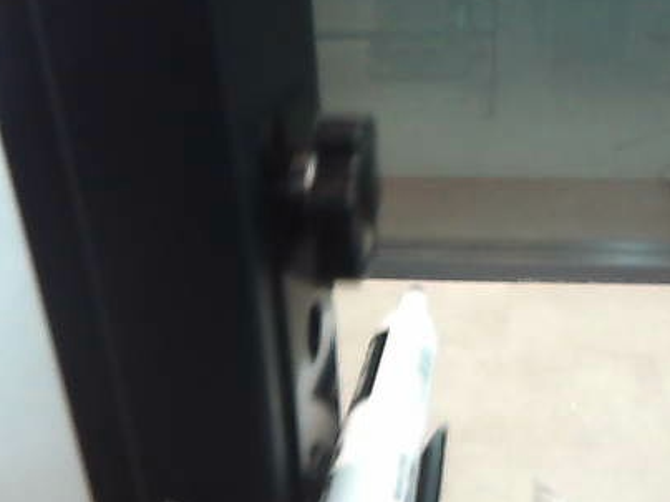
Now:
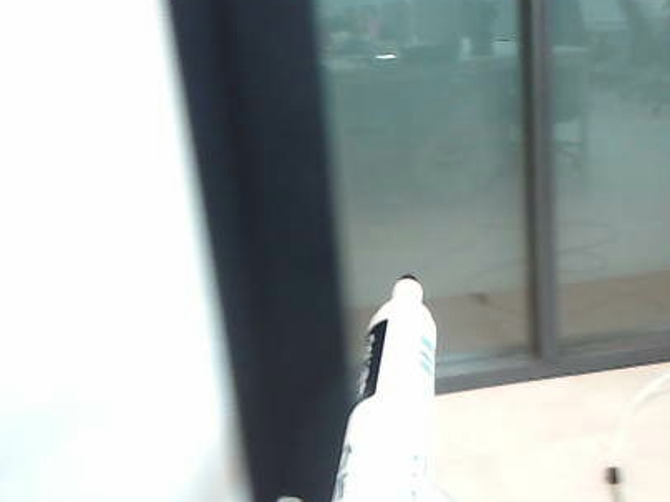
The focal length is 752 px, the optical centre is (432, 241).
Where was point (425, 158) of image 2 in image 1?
[636, 21]
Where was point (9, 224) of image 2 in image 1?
out of view
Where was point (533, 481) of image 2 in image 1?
out of view
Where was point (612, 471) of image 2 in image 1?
out of view
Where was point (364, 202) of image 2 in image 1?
[558, 66]
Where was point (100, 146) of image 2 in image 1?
out of view
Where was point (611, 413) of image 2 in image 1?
out of view
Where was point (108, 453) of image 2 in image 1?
out of view
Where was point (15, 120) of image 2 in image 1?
out of view
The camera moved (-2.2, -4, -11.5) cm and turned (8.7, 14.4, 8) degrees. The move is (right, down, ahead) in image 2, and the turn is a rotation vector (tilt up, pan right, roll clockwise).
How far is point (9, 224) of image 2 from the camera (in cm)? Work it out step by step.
Match in image 1: out of view, so can't triangulate
Depth by eye ≈ 19.0 cm
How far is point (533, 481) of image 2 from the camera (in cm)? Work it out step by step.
Match in image 1: out of view, so can't triangulate
Depth by eye ≈ 166.3 cm
